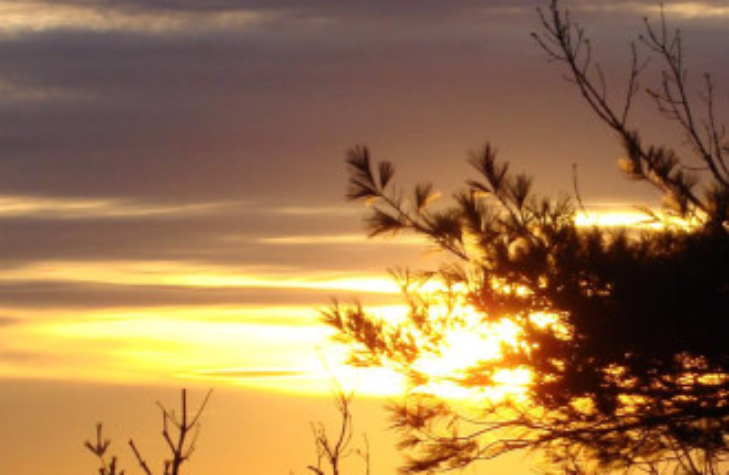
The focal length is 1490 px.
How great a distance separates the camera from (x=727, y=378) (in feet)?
22.3

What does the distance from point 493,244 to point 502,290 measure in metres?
0.22

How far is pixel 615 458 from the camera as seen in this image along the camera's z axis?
739cm

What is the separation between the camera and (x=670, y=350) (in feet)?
21.9

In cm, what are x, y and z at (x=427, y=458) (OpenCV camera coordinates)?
(33, 113, 759)

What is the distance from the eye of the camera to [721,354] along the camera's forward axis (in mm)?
6658

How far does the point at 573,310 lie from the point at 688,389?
2.23 feet

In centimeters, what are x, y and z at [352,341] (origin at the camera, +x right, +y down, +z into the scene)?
(-6, 53, 757)

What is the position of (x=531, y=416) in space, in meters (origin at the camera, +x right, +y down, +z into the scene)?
(0.84, 0.90, 7.39)

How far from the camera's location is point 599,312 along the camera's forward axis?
6737 mm

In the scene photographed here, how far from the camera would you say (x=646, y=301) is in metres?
6.57

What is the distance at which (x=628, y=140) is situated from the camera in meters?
7.54

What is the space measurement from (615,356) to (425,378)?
1150mm

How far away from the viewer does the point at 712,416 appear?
22.8 ft

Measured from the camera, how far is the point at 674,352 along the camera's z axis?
671cm
